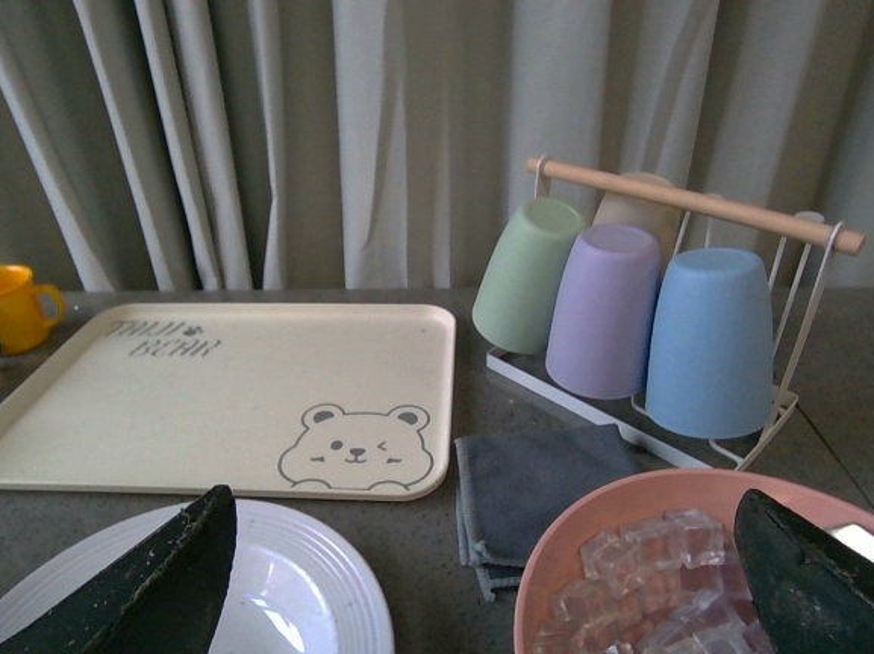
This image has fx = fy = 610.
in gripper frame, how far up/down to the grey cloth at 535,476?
down by 0.199 metres
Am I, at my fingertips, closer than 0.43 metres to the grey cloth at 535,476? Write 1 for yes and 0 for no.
1
